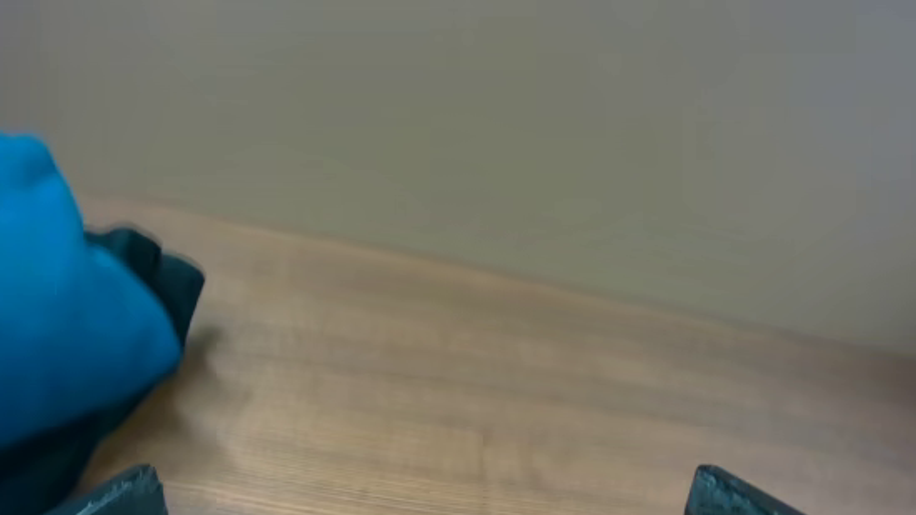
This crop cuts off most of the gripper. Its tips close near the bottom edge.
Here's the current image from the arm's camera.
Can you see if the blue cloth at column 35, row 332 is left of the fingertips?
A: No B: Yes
B: Yes
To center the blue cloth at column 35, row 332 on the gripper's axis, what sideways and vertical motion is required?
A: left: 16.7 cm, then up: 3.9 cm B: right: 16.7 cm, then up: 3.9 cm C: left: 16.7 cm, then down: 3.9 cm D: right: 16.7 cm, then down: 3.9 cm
C: left: 16.7 cm, then down: 3.9 cm
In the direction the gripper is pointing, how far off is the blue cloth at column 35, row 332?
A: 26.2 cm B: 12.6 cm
B: 12.6 cm
